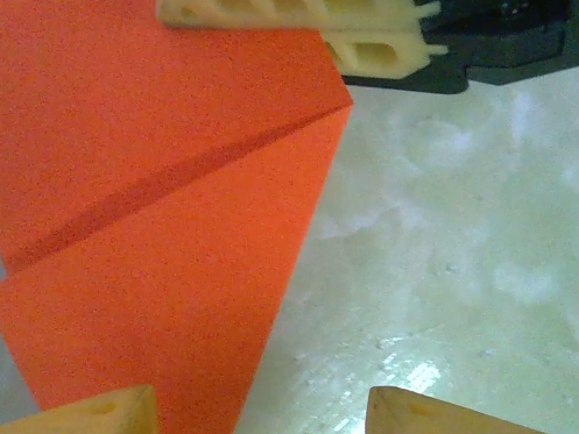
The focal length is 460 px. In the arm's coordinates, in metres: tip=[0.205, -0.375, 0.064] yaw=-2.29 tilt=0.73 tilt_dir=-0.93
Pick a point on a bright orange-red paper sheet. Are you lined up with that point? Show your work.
Bright orange-red paper sheet: pixel (148, 159)
Going straight down, the gripper lands at: (257, 378)
Offset right in the image: about -0.027 m
Offset up in the image: about 0.051 m
Image right, in the arm's axes = (cos(yaw), sin(yaw)) = (cos(-2.29), sin(-2.29)) = (-0.659, -0.752)
Image up, in the arm's axes = (-sin(yaw), cos(yaw)) = (0.752, -0.659)
Move = offset right * image right + offset up * image up = -0.027 * (-0.659, -0.752) + 0.051 * (0.752, -0.659) = (0.056, -0.013) m
Target = tip + move = (0.205, -0.375) + (0.056, -0.013) = (0.261, -0.388) m
Distance to move = sqrt(0.056^2 + (-0.013)^2) = 0.057 m
Lined up (within 0.02 m)? 0.057 >= 0.02, so no
